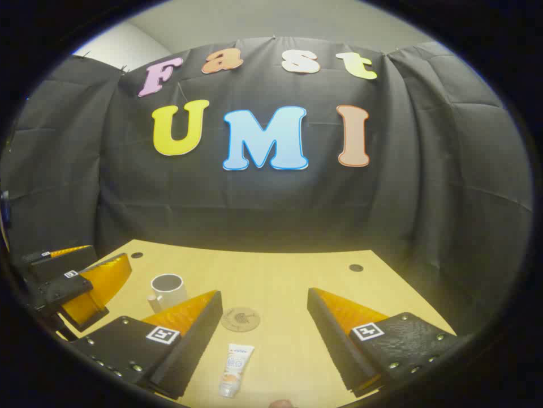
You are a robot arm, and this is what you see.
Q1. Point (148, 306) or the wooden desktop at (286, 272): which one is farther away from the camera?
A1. the wooden desktop at (286, 272)

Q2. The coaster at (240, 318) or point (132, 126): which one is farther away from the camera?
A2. point (132, 126)

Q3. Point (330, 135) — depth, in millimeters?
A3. ~675 mm

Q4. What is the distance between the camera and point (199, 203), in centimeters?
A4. ~76.5 cm

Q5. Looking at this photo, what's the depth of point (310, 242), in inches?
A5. ~29.9 in

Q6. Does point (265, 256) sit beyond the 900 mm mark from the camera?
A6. no

